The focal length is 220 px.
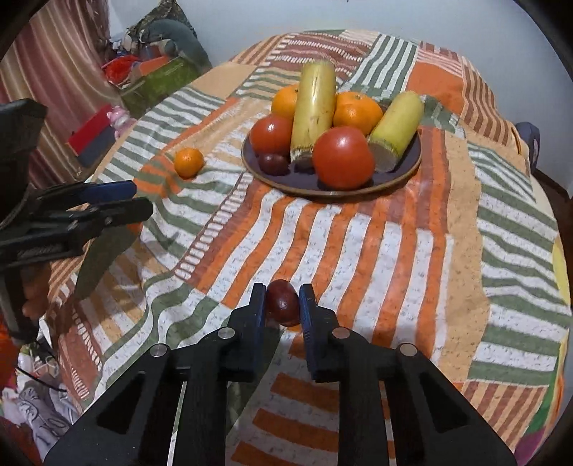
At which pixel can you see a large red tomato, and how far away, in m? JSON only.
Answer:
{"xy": [344, 157], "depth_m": 0.142}

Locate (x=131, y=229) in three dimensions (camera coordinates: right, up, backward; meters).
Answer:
(-0.160, 0.008, -0.201)

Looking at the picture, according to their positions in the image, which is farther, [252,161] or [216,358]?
[252,161]

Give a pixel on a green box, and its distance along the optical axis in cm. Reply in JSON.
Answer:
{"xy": [158, 81], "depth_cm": 97.0}

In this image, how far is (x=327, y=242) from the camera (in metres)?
0.145

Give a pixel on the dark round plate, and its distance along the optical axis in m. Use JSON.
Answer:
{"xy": [408, 161], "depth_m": 0.167}

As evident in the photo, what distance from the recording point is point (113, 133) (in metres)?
0.697

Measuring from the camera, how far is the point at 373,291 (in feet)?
0.394

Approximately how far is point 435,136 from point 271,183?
208mm

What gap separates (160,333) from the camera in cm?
11.9

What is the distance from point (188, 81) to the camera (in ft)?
3.841

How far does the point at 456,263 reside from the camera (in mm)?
116

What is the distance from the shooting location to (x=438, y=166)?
161mm

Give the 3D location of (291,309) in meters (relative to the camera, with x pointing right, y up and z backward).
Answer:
(0.006, -0.039, -0.115)

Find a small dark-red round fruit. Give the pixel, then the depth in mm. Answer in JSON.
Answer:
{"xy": [283, 303], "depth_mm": 116}

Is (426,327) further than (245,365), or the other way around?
(426,327)

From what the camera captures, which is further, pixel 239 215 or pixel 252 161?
pixel 252 161

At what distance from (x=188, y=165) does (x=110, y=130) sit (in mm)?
878

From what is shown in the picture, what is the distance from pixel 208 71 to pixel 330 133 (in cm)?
41.3

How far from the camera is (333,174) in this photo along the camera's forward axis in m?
0.151

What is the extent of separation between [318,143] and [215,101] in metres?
0.311
